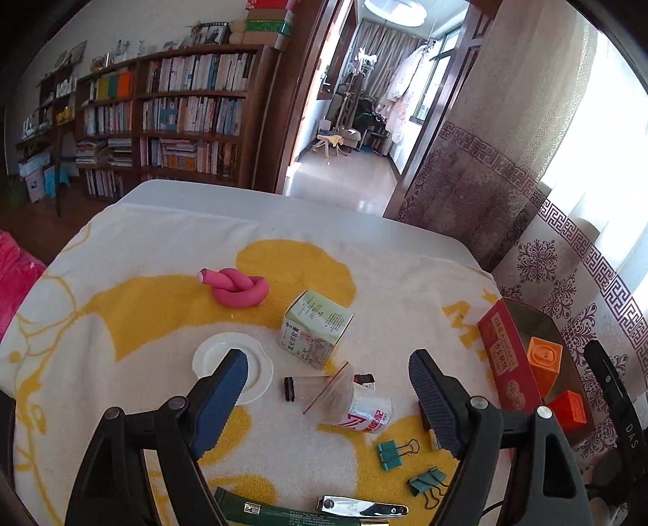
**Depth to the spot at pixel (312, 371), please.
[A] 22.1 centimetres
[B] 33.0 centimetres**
A

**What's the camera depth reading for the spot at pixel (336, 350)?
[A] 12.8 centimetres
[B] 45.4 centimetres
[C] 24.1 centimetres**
C

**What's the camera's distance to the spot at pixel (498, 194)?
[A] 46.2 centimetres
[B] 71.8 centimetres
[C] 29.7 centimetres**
A

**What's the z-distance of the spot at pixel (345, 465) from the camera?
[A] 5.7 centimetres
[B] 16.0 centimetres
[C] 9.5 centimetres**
B

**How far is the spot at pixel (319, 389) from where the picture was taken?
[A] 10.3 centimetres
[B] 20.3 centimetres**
B

